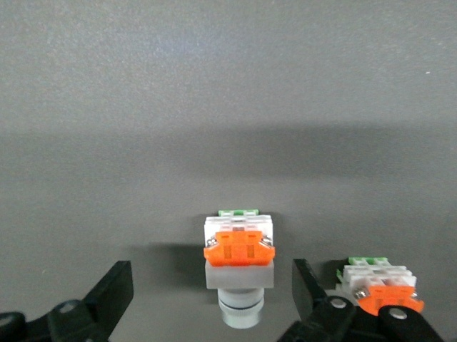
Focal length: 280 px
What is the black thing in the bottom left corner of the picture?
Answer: A gripper finger
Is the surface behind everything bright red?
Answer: No, the surface is plain grey.
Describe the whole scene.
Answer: Two small parts made of white, orange and green plastic rest on a plain grey surface, one near the middle and one at the lower right. Black gripper fingers reach in from the bottom corners, and soft shadows fall across the surface.
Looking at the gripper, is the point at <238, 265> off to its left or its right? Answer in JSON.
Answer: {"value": "right"}
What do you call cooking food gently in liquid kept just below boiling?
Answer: Simmering
